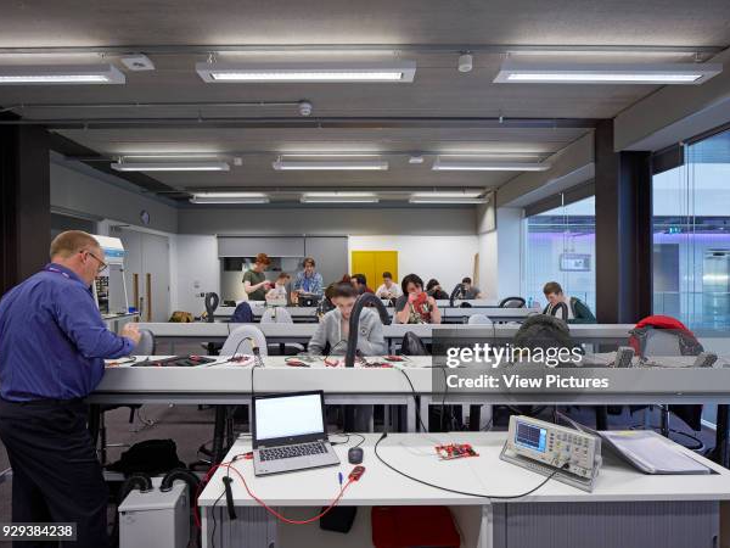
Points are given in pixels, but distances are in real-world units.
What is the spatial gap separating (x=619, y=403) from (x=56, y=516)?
2504 millimetres

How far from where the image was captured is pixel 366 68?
326 cm

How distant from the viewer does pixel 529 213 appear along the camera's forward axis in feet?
28.1

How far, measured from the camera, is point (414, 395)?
209 centimetres

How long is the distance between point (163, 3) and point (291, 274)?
7578 millimetres

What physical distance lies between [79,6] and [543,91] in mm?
3834

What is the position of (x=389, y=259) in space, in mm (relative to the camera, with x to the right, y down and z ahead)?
(569, -319, 10062)

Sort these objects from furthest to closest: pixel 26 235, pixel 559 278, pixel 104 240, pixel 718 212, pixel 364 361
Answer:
1. pixel 559 278
2. pixel 104 240
3. pixel 26 235
4. pixel 718 212
5. pixel 364 361

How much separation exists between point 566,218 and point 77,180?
308 inches

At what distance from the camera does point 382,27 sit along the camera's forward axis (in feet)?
10.3

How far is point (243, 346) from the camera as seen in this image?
3.13 meters

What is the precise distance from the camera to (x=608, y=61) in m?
3.67

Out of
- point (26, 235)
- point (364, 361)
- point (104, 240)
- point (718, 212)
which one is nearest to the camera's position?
point (364, 361)

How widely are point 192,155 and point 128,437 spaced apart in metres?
4.12

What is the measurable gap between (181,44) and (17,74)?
4.35 feet

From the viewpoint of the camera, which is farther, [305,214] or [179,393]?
[305,214]

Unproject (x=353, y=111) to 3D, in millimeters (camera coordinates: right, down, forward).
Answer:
(-125, -1761, 4789)

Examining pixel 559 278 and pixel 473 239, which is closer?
pixel 559 278

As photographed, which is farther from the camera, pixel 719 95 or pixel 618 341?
pixel 618 341

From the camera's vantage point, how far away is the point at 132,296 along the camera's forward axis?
27.7 feet

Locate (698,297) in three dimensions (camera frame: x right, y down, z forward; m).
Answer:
(3.17, 0.22, 4.19)

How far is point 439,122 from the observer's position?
16.5 feet

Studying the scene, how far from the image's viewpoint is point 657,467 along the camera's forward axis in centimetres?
172
